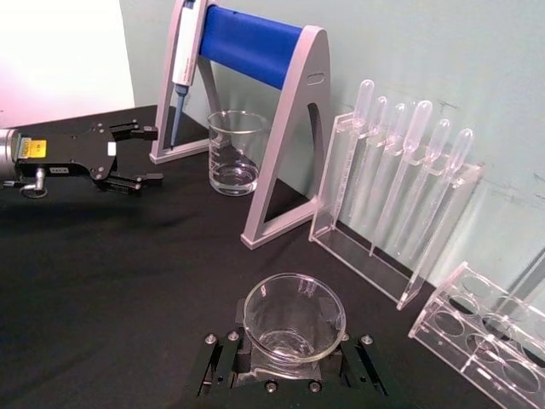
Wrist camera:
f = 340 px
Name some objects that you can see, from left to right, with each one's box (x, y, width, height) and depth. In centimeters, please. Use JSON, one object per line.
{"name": "pipette stand", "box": [150, 0, 183, 249], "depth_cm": 35.9}
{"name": "pipette stand", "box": [309, 112, 174, 197], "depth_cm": 49.6}
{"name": "plastic transfer pipette", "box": [334, 79, 41, 143], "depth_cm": 35.5}
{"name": "plastic transfer pipette", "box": [349, 96, 38, 123], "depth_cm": 45.8}
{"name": "plastic transfer pipette", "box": [370, 101, 63, 153], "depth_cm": 31.7}
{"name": "plastic transfer pipette", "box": [393, 118, 57, 133], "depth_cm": 31.1}
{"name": "plastic transfer pipette", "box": [402, 129, 71, 131], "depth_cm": 29.6}

